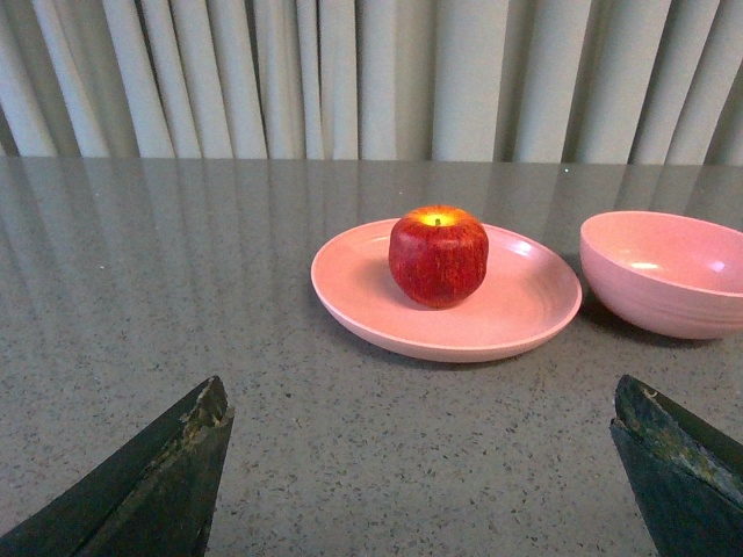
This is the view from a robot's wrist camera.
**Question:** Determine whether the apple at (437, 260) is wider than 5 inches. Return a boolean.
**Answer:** False

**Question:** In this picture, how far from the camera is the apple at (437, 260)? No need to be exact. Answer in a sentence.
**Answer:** It's about 12 inches away.

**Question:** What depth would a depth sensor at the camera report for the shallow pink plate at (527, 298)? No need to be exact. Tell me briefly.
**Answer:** 14 inches.

